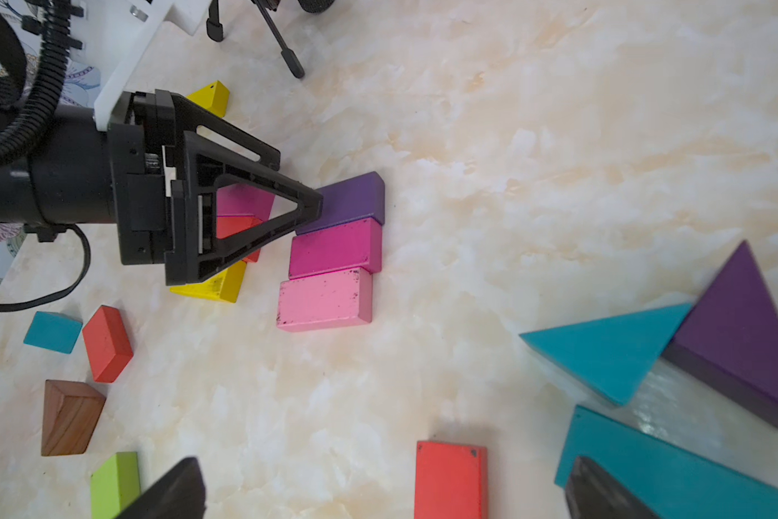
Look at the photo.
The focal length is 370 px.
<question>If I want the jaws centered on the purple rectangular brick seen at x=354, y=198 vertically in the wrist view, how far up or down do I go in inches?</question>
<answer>Up by 0.9 inches.</answer>
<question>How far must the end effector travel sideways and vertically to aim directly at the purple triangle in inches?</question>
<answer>Right by 4.4 inches, up by 0.5 inches.</answer>
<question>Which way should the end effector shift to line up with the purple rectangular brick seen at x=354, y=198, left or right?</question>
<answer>Left.</answer>
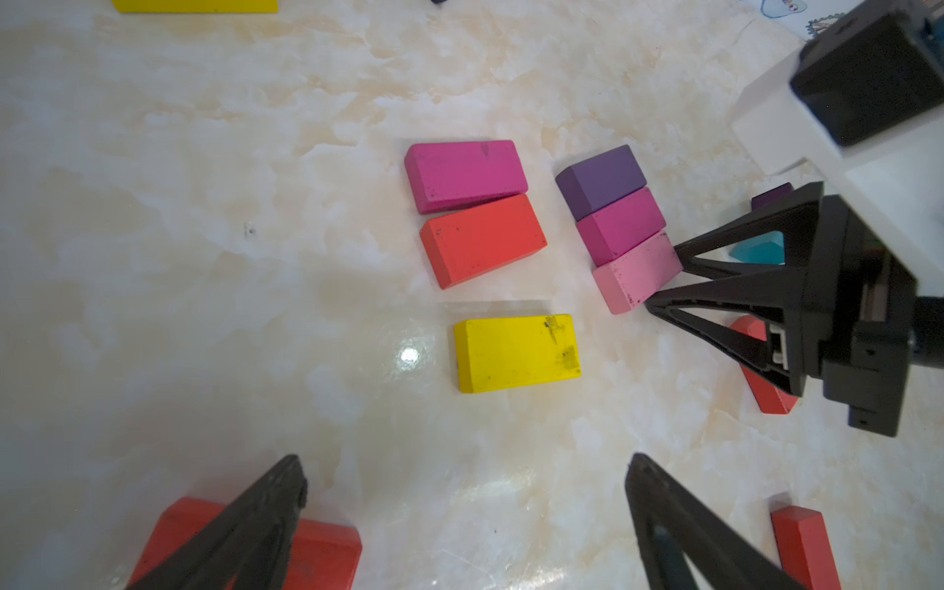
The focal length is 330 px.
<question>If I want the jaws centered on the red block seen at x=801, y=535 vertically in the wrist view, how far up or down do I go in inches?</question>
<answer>Down by 5.1 inches.</answer>
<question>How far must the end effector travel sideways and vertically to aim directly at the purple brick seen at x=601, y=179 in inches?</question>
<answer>Right by 3.2 inches, up by 2.0 inches.</answer>
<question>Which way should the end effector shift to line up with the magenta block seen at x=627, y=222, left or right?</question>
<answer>Right.</answer>
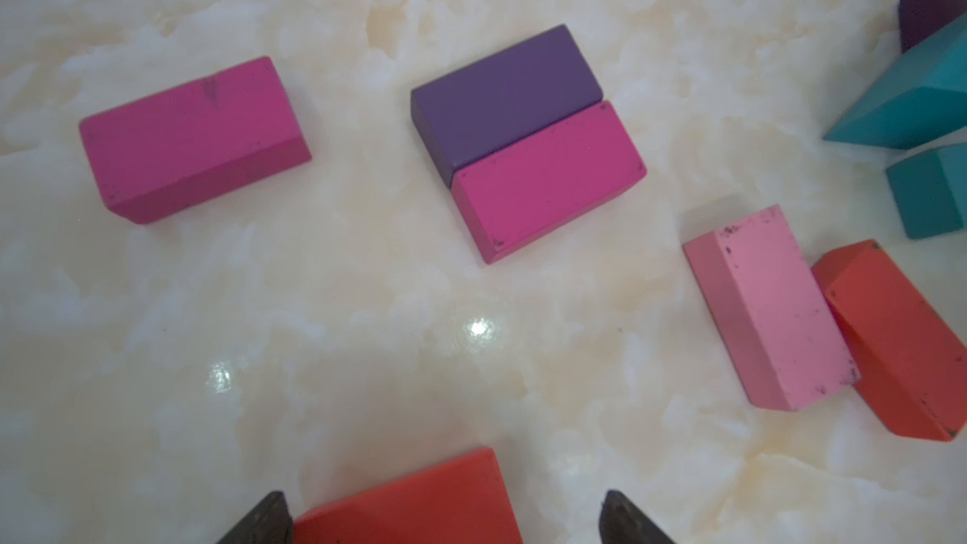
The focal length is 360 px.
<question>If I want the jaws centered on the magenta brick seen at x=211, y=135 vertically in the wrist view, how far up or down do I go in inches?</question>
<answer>Up by 3.3 inches.</answer>
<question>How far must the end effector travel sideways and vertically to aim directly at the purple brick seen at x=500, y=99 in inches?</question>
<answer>Right by 0.7 inches, up by 3.6 inches.</answer>
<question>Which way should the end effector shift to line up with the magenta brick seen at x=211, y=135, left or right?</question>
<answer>Left.</answer>
